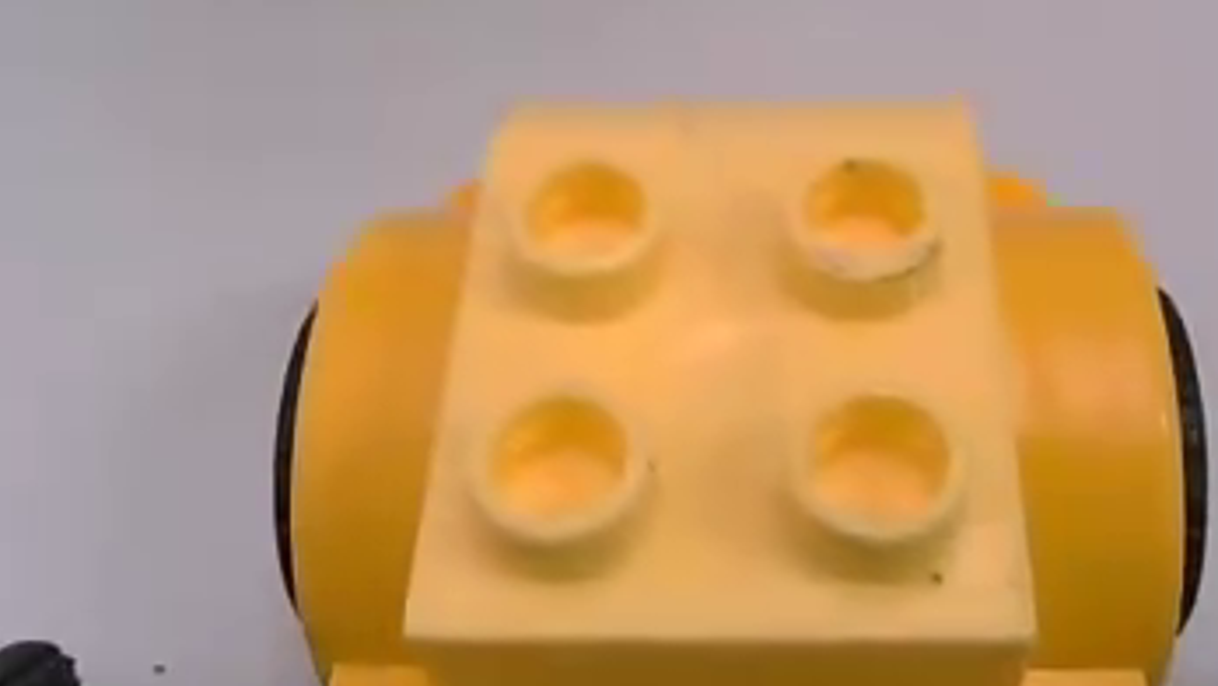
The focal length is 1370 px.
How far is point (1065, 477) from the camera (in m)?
0.084
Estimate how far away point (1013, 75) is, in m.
0.146
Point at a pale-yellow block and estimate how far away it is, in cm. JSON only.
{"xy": [747, 554], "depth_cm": 7.0}
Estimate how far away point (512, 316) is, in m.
0.080
